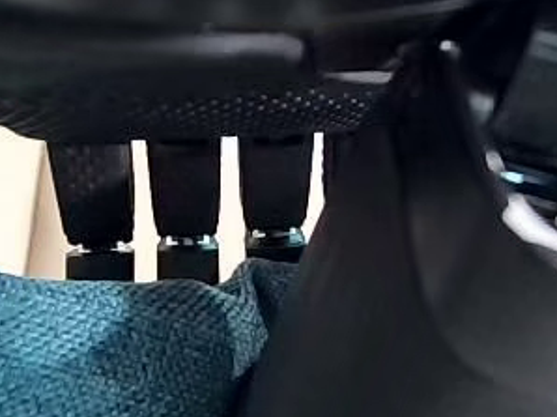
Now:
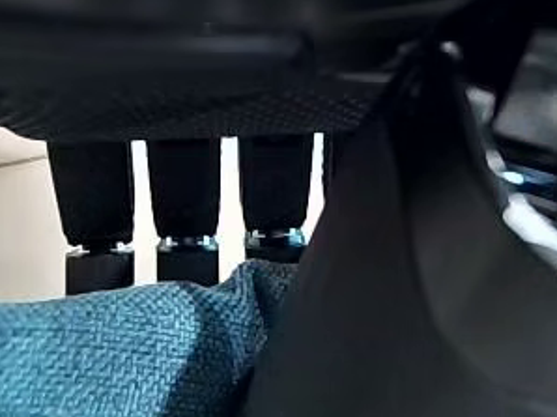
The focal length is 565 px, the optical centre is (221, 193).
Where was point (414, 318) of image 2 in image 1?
on the gripper
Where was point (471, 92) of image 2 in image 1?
on the gripper
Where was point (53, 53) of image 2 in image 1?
on the gripper
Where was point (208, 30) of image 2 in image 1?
on the gripper
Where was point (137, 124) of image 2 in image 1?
on the gripper
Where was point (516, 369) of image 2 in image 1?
on the gripper
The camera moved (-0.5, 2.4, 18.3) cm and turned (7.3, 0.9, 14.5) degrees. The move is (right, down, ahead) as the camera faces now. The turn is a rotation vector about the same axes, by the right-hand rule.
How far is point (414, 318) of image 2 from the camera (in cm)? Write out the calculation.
In image 1: it moves with the camera, so can't triangulate
Depth by eye ≈ 6.0 cm
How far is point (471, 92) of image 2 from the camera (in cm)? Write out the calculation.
In image 1: it moves with the camera, so can't triangulate
Depth by eye ≈ 6.0 cm
